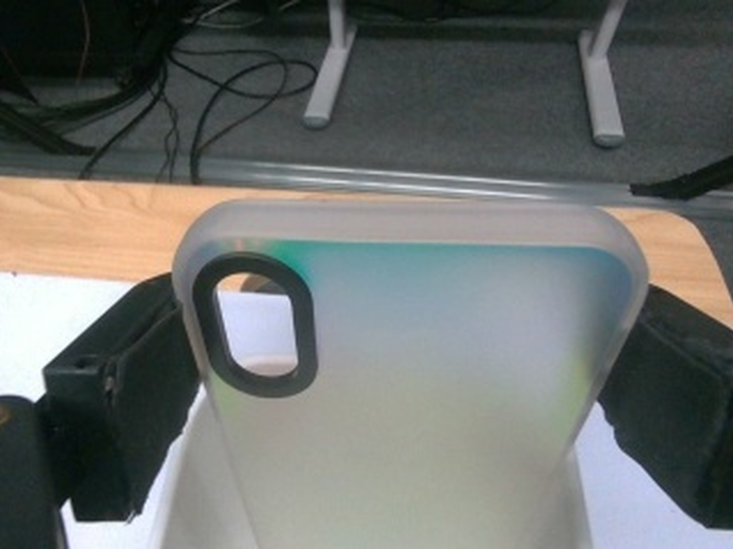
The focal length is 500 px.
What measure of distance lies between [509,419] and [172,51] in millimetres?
1817

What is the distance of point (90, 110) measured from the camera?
4.551 feet

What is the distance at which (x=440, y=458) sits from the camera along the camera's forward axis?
94 mm

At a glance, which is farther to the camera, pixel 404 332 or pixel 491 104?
pixel 491 104

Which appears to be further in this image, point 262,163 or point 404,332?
point 262,163

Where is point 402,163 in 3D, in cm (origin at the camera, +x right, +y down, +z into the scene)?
(8.9, -28.3, 127.6)

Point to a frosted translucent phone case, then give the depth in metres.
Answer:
[429,378], 0.084 metres

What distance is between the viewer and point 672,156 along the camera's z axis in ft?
4.20

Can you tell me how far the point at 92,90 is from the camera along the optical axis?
4.696 ft

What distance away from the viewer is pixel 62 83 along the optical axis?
1430mm

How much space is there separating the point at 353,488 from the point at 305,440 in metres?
0.02

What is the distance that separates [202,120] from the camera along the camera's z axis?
1.39 metres

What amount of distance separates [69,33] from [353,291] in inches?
60.17

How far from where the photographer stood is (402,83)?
4.817ft

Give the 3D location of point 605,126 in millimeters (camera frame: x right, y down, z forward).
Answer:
(598, -370, 1274)

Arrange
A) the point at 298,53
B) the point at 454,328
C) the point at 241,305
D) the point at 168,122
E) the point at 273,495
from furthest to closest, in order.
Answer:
the point at 298,53, the point at 168,122, the point at 241,305, the point at 273,495, the point at 454,328

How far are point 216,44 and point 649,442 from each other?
1.80 metres

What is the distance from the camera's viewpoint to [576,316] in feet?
0.25
